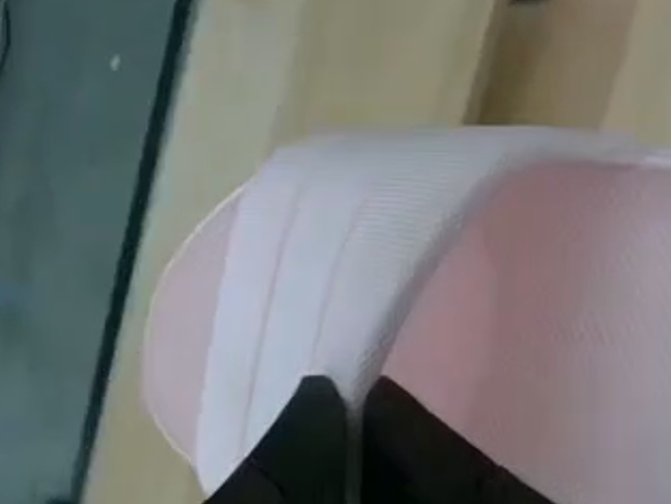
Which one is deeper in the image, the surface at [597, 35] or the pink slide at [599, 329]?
the surface at [597, 35]

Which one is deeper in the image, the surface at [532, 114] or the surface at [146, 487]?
the surface at [146, 487]

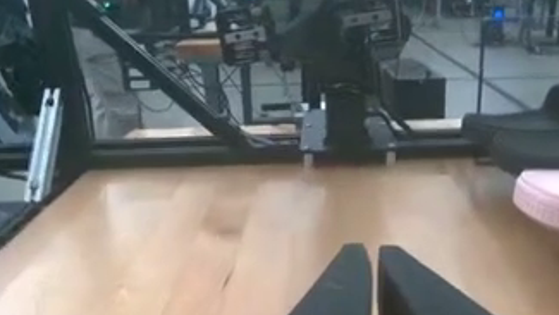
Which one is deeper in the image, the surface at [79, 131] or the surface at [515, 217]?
the surface at [79, 131]

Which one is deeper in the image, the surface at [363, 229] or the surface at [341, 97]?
the surface at [341, 97]

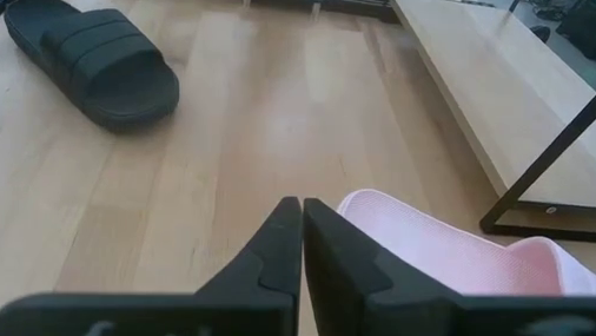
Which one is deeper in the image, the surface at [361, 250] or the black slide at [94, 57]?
the black slide at [94, 57]

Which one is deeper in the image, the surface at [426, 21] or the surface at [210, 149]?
the surface at [426, 21]

